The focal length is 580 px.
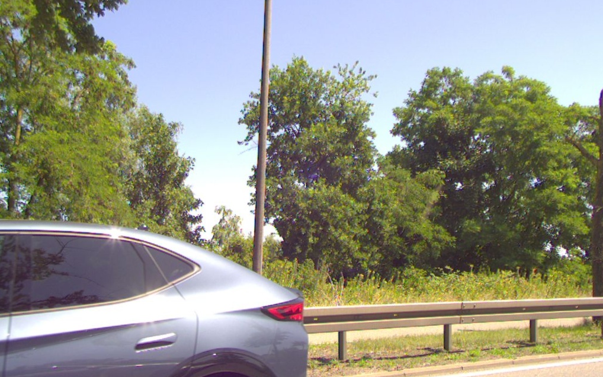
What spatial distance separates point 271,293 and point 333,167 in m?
21.0

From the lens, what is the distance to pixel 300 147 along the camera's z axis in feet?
78.9

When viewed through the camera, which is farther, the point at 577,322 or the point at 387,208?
the point at 387,208

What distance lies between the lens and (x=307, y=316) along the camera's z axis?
356cm

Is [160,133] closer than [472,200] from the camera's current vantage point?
Yes

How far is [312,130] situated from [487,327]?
13.7 m

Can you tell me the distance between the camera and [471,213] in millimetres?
30896

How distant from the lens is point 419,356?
25.7 ft

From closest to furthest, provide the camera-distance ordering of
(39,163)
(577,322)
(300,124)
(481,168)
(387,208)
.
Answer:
1. (577,322)
2. (39,163)
3. (300,124)
4. (387,208)
5. (481,168)

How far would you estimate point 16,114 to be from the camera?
19.1 meters

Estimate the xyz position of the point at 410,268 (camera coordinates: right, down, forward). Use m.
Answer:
(4.26, 3.11, 23.88)

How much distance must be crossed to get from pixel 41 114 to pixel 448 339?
566 inches

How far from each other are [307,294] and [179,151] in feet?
93.1

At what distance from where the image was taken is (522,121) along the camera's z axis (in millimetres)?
29031

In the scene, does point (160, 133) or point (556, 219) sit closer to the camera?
point (160, 133)

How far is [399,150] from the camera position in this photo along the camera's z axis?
35705 mm

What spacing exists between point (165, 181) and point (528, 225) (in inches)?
678

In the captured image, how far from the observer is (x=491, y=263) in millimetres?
27812

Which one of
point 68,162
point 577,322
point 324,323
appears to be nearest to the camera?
point 324,323

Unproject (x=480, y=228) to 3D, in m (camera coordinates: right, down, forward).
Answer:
(7.91, 1.79, 27.62)

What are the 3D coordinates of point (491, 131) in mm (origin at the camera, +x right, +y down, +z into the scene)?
(8923, -2529, 29906)

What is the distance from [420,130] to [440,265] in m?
7.49

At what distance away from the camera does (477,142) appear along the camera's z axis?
33.2 meters
